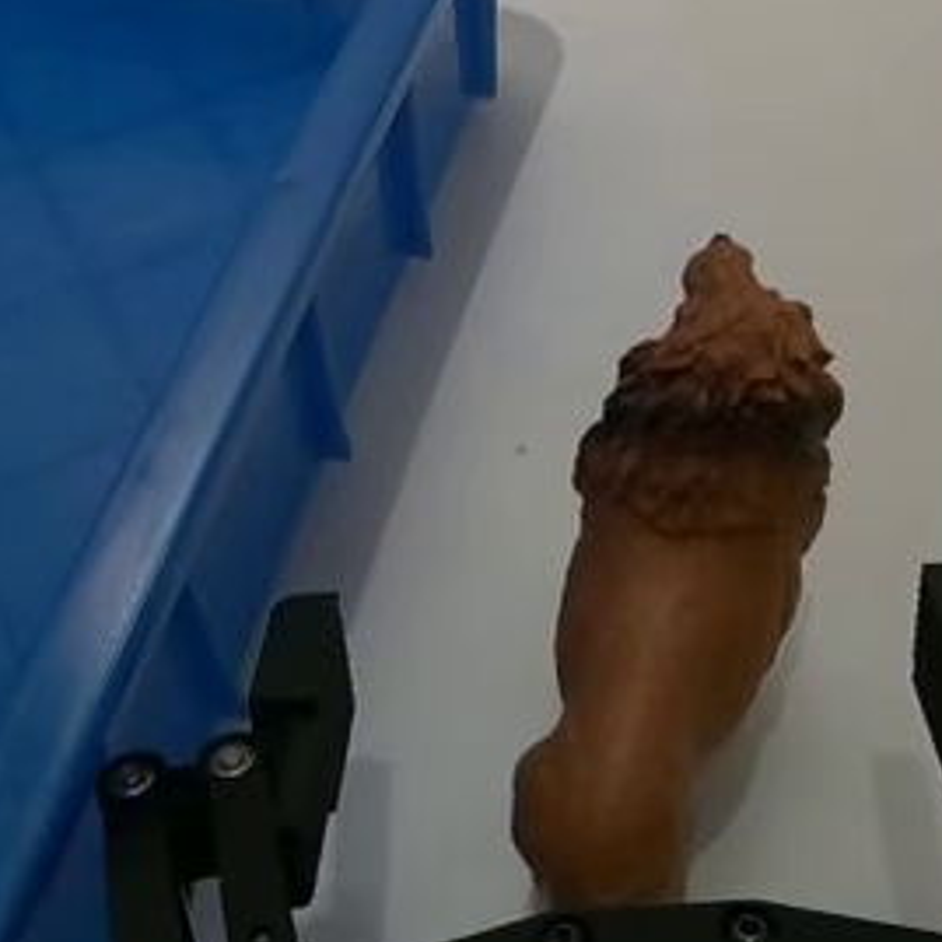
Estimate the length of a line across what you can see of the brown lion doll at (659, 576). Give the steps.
Actual span ~ 3.0 cm
Edges: (573, 555), (793, 610)
Apparent span = sqrt((793 - 573)**2 + (610 - 555)**2) = 227 px
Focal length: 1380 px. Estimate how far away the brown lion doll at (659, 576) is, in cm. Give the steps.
Distance from the camera = focal length * actual span / apparent span = 1380 * 3.0 / 227 = 18.2 cm
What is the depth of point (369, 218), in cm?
23.5
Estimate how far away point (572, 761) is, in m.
0.161
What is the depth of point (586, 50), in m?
0.316
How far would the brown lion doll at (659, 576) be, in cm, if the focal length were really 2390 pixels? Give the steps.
Distance from the camera = focal length * actual span / apparent span = 2390 * 3.0 / 227 = 31.6 cm
